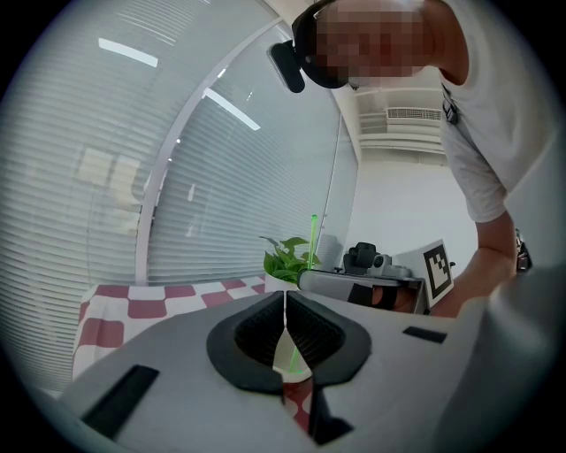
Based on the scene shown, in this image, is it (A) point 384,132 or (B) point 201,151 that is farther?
(A) point 384,132

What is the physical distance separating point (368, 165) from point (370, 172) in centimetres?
15.9

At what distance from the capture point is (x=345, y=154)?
1356mm

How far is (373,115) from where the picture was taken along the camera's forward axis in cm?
163.8

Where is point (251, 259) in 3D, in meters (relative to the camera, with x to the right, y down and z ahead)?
(-0.139, 0.151, 0.570)

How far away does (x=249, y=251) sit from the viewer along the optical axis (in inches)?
21.88

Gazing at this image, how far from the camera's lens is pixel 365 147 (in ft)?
6.249

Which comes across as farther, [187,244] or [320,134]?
[320,134]

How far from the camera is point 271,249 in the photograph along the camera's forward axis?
65.8 centimetres

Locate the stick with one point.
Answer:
(312, 237)

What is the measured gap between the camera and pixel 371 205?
5.818ft

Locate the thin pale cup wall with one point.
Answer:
(287, 352)

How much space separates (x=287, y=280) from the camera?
0.343 m

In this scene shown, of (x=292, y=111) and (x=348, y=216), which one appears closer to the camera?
(x=292, y=111)

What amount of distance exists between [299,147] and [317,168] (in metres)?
0.266

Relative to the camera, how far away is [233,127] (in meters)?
0.393

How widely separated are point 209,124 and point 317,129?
802 mm

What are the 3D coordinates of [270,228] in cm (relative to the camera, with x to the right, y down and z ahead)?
(-6.1, 1.5, 63.3)

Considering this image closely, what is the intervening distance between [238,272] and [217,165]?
1.354 feet
